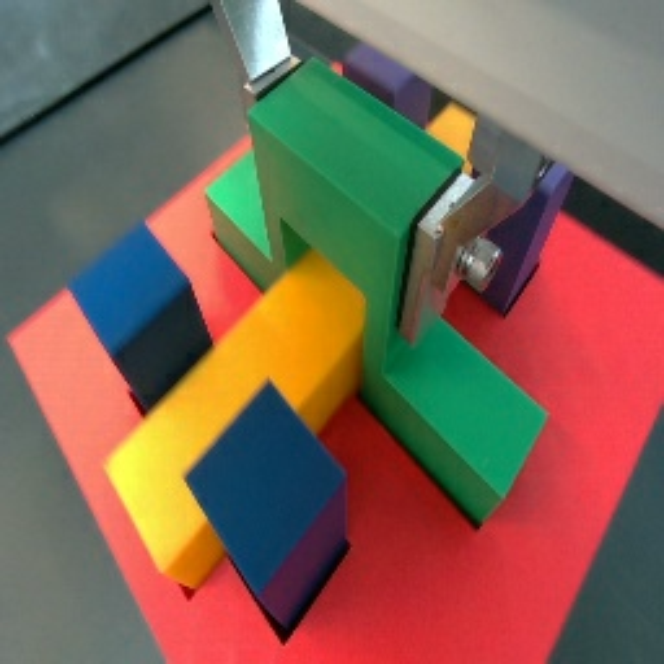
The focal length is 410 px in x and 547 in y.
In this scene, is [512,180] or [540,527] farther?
[540,527]

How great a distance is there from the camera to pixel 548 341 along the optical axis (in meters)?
0.177

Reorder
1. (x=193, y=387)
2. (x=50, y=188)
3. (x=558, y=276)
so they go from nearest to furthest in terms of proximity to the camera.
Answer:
(x=193, y=387) → (x=558, y=276) → (x=50, y=188)

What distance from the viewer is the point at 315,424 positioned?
157 millimetres

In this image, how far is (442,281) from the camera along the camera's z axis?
11.5 cm

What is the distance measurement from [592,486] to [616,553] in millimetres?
65

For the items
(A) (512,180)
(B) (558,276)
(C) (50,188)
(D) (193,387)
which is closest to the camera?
(A) (512,180)

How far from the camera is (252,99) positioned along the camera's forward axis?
0.138m

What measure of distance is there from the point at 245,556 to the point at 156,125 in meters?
0.326

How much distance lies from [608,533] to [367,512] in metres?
0.131

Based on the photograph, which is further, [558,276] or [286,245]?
[558,276]

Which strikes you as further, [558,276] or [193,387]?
[558,276]

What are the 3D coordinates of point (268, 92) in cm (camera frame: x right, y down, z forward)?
(-1.9, -6.1, 13.7)

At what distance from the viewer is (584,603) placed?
0.182 metres

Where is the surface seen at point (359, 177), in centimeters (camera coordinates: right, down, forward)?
(1.0, -3.2, 11.3)

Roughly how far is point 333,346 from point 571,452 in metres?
0.098

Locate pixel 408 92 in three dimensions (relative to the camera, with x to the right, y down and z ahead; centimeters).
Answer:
(3.7, -7.9, 17.8)

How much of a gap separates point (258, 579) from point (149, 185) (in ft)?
0.922

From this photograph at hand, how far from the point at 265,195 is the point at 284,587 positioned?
10.1 centimetres

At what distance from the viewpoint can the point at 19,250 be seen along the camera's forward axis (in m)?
0.290

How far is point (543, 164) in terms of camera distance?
87mm

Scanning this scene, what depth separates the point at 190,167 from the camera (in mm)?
318

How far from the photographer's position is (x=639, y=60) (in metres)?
0.053
